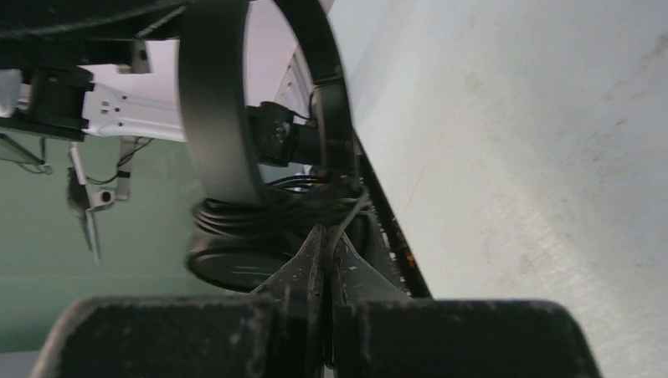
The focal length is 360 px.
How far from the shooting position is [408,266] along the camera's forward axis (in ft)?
1.341

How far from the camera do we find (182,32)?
12.5 cm

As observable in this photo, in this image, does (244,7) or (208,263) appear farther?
(208,263)

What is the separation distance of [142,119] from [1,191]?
1.179m

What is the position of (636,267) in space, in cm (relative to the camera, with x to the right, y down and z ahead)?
(18.9, 4.9, 22.6)

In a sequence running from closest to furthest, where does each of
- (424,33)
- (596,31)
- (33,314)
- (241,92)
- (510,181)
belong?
(241,92), (596,31), (510,181), (424,33), (33,314)

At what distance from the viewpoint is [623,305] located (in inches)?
9.02

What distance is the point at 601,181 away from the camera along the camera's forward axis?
0.247m

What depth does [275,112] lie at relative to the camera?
0.508 meters

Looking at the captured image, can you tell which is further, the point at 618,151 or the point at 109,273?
the point at 109,273

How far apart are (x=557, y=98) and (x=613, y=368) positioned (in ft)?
0.628

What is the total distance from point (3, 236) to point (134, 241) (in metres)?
0.422

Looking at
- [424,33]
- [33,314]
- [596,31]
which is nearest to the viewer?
[596,31]

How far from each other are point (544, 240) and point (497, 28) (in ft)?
0.650

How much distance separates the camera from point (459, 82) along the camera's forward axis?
1.207ft

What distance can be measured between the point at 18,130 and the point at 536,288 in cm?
56.6

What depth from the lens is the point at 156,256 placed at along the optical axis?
5.134 ft

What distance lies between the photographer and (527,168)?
295 millimetres

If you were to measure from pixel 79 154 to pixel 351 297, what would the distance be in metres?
0.797

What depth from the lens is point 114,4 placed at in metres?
0.142

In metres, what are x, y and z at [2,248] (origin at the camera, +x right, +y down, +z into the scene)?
(-1.212, 0.219, 1.290)

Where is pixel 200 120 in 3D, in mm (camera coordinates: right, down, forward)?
(-48, -24, 128)
